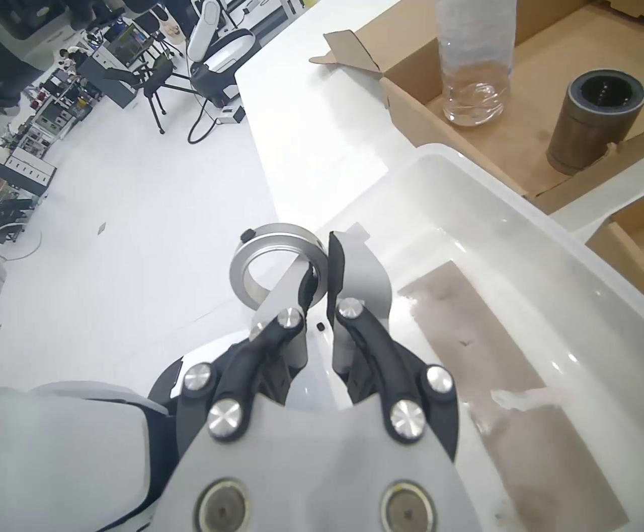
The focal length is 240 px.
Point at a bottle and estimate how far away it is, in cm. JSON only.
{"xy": [477, 32], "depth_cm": 17.4}
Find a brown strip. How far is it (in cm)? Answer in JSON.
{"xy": [555, 484], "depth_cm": 14.0}
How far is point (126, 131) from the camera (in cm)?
330.7
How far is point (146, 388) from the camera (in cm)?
134.4
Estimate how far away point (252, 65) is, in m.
0.62
